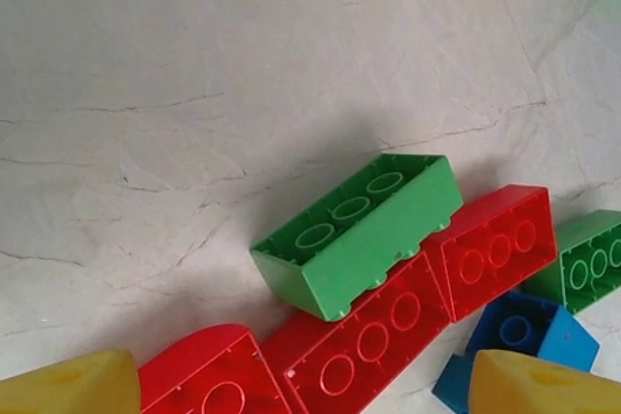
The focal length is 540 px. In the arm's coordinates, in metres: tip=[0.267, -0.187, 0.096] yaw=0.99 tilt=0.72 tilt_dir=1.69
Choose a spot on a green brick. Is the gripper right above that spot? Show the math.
Green brick: pixel (337, 250)
Where the gripper would land: (156, 295)
Error right in the image ≈ 0.042 m
Error up in the image ≈ 0.013 m
Image right, in the arm's axes = (cos(yaw), sin(yaw)) = (cos(0.99), sin(0.99)) = (0.549, 0.836)
Image up, in the arm's axes = (-sin(yaw), cos(yaw)) = (-0.836, 0.549)
Move = error right × image right + error up × image up = 0.042 × (0.549, 0.836) + 0.013 × (-0.836, 0.549) = (0.012, 0.042) m
Goal = tip + move = (0.267, -0.187) + (0.012, 0.042) = (0.279, -0.145) m
Distance to move = √(0.012² + 0.042²) = 0.044 m
Lined up (within 0.02 m)? 0.044 ≥ 0.02, so no
